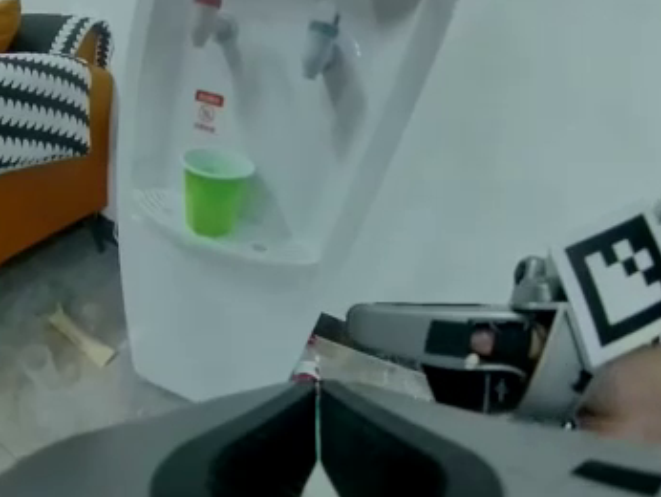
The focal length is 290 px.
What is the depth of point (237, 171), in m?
0.281
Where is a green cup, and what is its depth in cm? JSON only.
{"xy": [218, 195], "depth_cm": 26.0}
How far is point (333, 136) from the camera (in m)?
0.282
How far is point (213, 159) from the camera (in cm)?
28.4
